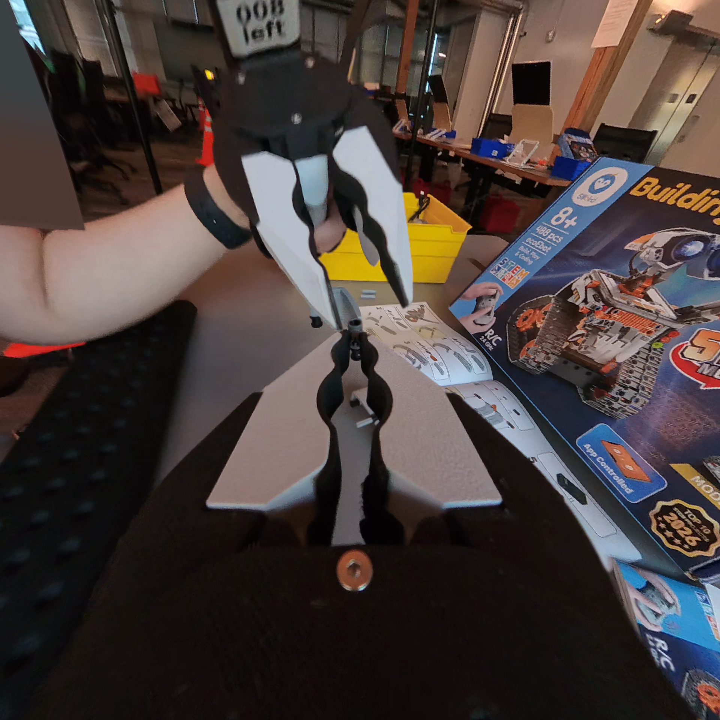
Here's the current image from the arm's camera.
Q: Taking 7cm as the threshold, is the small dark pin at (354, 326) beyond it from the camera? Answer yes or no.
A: yes
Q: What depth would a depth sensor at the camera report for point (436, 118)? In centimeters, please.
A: ~311.0cm
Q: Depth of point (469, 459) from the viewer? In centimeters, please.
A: ~7.4cm
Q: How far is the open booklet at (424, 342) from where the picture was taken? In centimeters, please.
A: ~37.5cm
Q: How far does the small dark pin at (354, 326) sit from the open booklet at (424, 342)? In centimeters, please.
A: ~25.1cm
